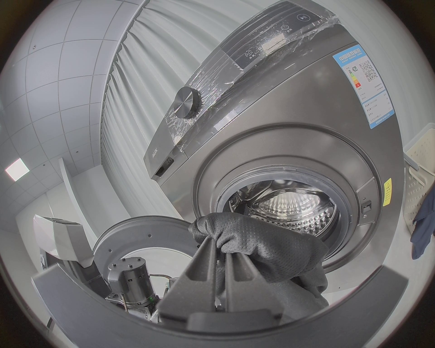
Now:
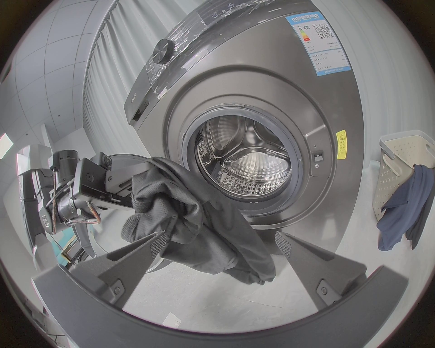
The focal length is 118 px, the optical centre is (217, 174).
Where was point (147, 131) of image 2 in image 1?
[174, 189]
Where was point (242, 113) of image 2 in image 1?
[291, 177]
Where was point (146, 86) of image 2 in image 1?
[169, 144]
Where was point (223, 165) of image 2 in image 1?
[251, 208]
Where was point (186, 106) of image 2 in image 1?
[220, 167]
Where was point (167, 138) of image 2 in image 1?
[198, 197]
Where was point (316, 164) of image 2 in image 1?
[364, 214]
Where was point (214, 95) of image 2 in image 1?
[255, 156]
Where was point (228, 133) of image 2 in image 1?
hidden
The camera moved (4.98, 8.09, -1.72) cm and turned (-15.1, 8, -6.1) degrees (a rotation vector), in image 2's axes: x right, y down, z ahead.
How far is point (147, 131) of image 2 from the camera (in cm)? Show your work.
Match in image 1: (174, 189)
Lens distortion: too large to triangulate
Depth ≈ 34.1 cm
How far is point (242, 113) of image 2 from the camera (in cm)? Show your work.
Match in image 1: (291, 177)
Lens distortion: too large to triangulate
Depth ≈ 20.3 cm
